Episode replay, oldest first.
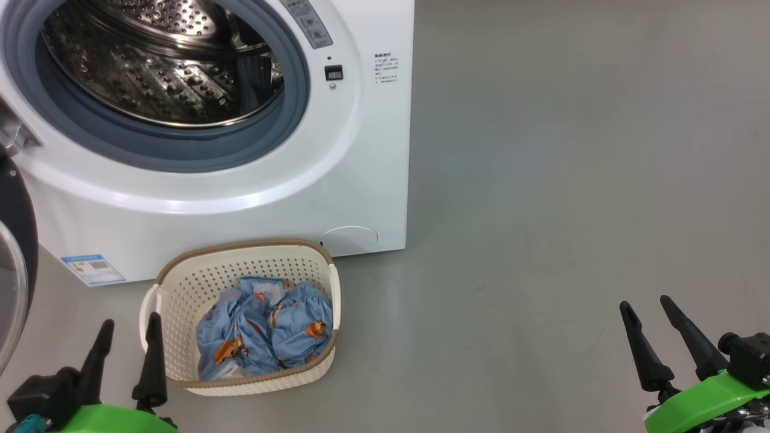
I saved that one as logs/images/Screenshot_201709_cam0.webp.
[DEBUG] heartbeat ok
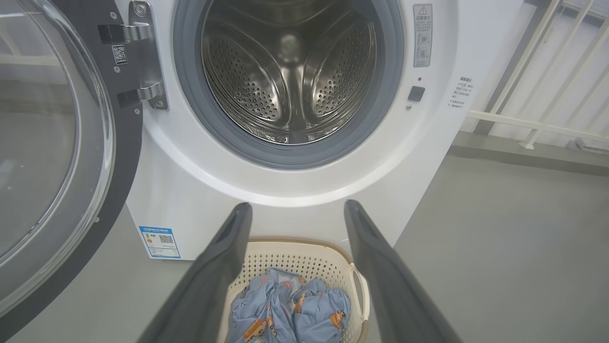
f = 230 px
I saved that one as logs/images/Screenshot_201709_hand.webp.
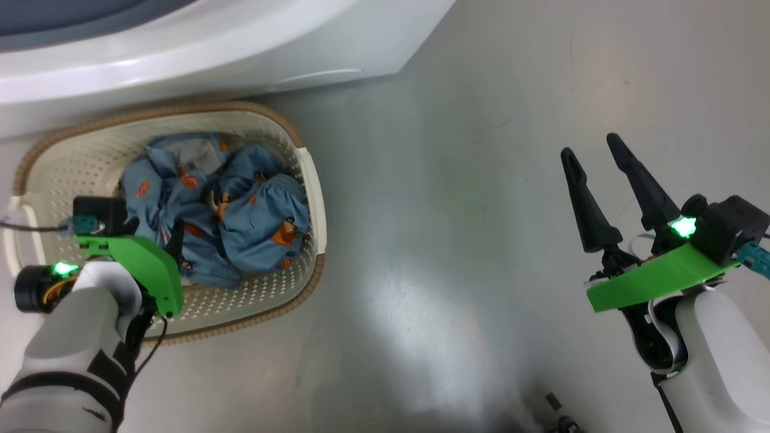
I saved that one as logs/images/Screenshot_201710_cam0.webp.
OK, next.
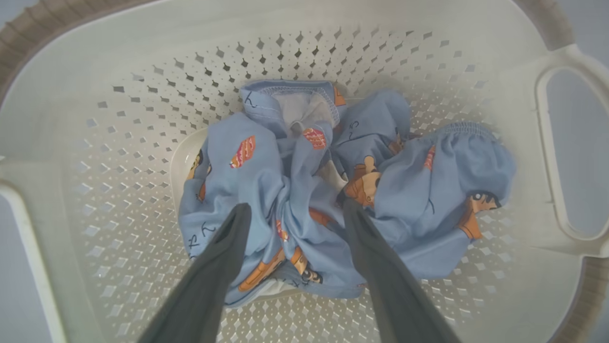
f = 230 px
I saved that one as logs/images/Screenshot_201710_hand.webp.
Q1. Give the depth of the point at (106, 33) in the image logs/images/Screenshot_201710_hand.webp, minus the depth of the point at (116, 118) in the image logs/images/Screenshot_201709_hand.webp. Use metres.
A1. -0.172 m

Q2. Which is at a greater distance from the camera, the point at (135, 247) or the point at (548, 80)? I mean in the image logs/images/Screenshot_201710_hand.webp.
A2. The point at (135, 247)

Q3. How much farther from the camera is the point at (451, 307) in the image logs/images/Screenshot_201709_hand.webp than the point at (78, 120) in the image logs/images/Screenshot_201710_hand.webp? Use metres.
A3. 0.450 m

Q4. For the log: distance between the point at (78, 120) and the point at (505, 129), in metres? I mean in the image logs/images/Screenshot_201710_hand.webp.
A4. 0.239 m

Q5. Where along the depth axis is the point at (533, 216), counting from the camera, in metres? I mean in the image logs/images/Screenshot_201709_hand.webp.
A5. 0.914 m

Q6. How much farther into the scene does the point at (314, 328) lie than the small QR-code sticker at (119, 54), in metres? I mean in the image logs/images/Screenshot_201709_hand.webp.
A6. 0.147 m

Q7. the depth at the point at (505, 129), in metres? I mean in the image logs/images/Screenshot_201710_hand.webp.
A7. 0.144 m

